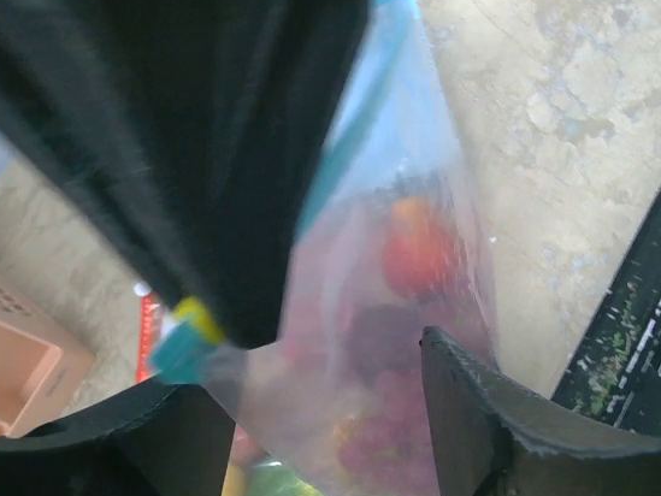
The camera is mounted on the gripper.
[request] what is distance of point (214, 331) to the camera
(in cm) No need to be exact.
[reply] 10 cm
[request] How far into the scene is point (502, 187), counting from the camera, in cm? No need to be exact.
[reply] 41 cm
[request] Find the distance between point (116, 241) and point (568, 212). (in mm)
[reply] 380 mm
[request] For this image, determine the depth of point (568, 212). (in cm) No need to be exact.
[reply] 38 cm
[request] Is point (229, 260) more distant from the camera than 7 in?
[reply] nope
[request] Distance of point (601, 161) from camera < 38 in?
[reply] yep
